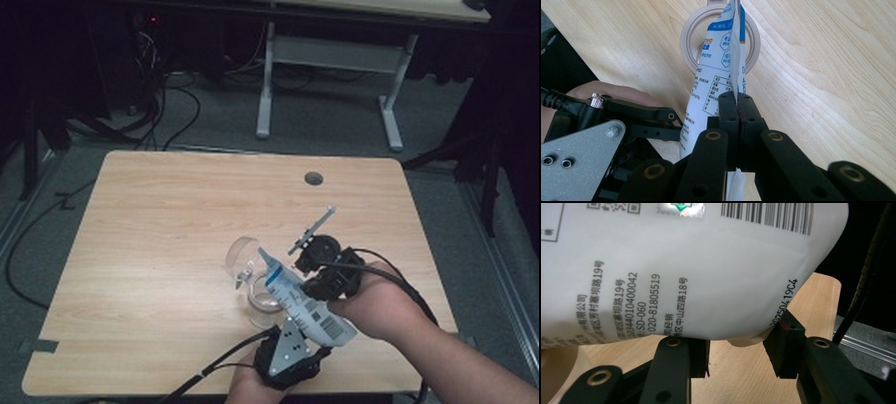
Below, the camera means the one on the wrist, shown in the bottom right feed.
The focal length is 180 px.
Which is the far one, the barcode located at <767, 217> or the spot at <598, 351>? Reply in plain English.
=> Between the barcode located at <767, 217> and the spot at <598, 351>, the greater distance from the camera belongs to the spot at <598, 351>.
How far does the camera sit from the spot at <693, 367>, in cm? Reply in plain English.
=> In camera coordinates, the spot at <693, 367> has a depth of 7.7 cm.
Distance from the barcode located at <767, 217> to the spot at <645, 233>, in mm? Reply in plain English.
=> The barcode located at <767, 217> lies at a distance from the spot at <645, 233> of about 38 mm.
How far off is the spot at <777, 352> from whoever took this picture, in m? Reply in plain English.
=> The spot at <777, 352> has a depth from the camera of 0.078 m.
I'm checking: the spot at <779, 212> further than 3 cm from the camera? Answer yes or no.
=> Yes.
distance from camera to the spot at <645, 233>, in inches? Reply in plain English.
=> Relative to the camera, the spot at <645, 233> sits at a depth of 2.2 in.
